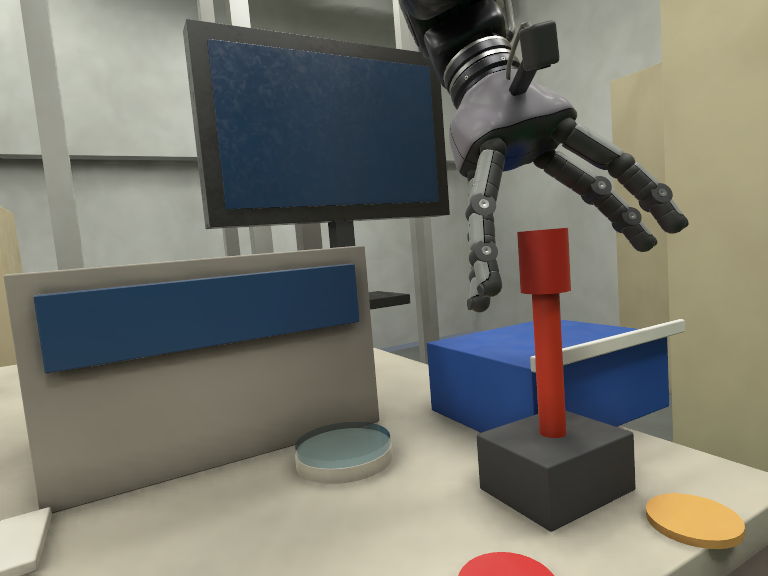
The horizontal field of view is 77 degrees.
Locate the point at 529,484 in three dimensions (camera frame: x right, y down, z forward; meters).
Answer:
(0.110, 0.149, 0.363)

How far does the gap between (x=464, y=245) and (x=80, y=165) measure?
373.5 cm

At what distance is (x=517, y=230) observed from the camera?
486.9 centimetres

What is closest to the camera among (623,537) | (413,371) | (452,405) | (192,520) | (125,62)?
(623,537)

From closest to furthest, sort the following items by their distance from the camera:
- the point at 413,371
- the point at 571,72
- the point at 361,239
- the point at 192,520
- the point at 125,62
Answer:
1. the point at 192,520
2. the point at 413,371
3. the point at 125,62
4. the point at 571,72
5. the point at 361,239

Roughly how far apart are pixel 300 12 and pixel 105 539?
185.32 inches

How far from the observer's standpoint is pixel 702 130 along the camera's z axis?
122.5 centimetres

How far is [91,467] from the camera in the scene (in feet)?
1.478

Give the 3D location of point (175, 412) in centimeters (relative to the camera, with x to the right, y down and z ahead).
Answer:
(-21.0, 12.5, 48.4)

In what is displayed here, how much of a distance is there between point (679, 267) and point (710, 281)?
0.086m

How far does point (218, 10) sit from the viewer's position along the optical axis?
3922 millimetres

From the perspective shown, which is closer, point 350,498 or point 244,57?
point 350,498

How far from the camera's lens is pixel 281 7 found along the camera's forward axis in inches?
164.11

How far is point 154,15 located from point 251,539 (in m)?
4.370

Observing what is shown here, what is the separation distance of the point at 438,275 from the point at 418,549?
501.9 cm

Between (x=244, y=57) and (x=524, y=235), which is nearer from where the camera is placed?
(x=524, y=235)

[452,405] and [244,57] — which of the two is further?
[244,57]

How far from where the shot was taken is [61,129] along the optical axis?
2.650 meters

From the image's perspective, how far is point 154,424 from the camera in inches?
18.71

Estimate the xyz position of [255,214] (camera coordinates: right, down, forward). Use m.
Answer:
(-0.469, -0.268, 1.753)

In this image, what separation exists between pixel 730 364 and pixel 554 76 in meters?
3.726

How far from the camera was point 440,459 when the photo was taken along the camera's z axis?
0.482m

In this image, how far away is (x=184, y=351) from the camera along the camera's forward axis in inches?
19.14
